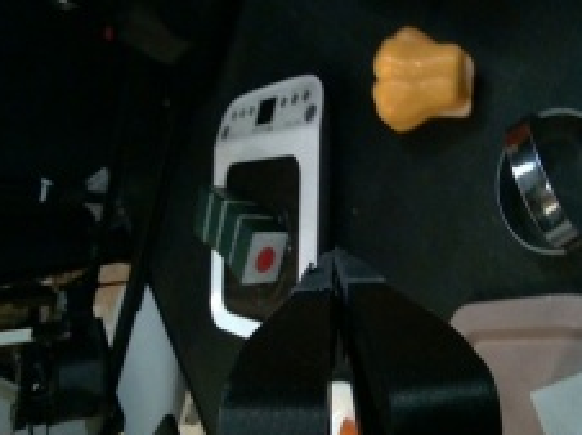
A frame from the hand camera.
the yellow pepper at <421, 78> breadth (mm) = 61
